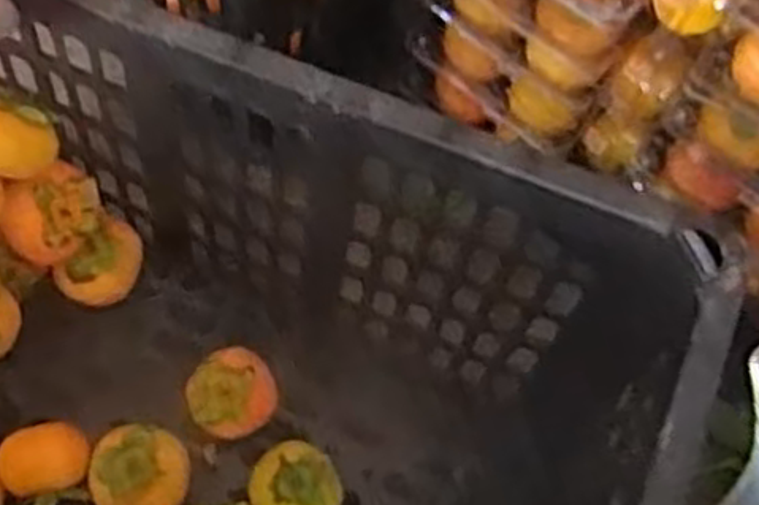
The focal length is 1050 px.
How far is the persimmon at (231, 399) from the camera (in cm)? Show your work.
Opposite edges: (183, 394), (279, 394)
Actual size: about 6.3 cm
Size in pixels = 279 - 183 = 96 px
Distance = focal length * actual size / size in pixels = 1050 * 6.3 / 96 = 68.9 cm
